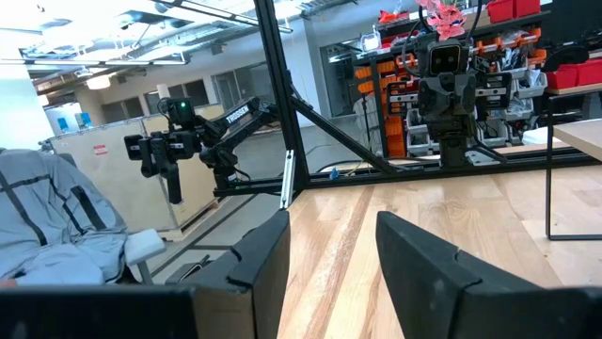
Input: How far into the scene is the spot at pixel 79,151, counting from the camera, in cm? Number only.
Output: 254.9
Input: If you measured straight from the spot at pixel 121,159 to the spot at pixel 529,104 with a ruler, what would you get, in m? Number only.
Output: 3.021
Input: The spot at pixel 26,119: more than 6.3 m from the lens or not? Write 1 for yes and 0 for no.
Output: 0
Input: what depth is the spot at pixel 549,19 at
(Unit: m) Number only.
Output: 1.746
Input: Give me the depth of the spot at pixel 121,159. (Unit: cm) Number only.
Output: 254.9
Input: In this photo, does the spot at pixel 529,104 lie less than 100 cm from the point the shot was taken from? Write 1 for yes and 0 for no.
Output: 0
